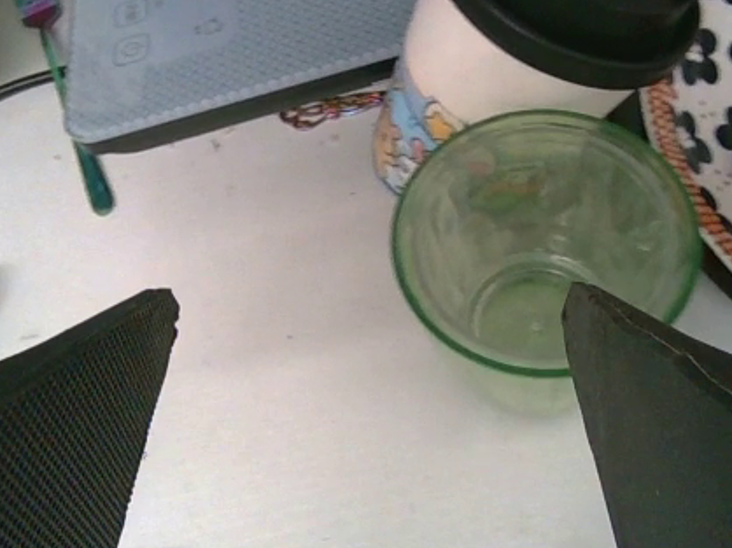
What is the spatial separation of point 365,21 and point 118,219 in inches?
6.01

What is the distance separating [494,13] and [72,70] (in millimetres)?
222

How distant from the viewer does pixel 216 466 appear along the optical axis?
0.898 ft

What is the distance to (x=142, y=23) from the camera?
32.2 cm

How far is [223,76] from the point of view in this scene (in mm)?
296

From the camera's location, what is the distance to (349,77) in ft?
0.969

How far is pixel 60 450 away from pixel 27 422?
0.038 ft

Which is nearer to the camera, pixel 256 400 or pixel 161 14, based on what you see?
pixel 256 400

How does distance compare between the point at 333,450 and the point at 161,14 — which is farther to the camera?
the point at 161,14

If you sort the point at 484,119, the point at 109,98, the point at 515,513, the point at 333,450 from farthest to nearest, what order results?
the point at 109,98, the point at 333,450, the point at 515,513, the point at 484,119

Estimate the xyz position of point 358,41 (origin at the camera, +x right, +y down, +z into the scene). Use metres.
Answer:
(-0.003, -0.100, 0.290)

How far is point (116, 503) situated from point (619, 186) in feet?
0.535

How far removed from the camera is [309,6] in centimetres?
30.5

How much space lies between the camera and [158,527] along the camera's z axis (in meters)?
0.268

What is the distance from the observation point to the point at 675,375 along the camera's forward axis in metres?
0.096

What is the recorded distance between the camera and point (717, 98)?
249 millimetres

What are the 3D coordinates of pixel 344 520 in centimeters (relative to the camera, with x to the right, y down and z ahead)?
(-0.8, 8.9, 25.6)

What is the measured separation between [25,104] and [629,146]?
1.097 ft

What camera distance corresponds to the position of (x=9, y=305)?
0.326 metres

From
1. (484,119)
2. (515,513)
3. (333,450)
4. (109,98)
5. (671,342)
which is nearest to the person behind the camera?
(671,342)

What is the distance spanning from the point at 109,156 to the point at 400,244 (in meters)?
0.220

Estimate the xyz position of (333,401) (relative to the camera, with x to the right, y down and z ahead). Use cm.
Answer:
(-1.3, 5.0, 27.5)

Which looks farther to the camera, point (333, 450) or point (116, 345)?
point (333, 450)
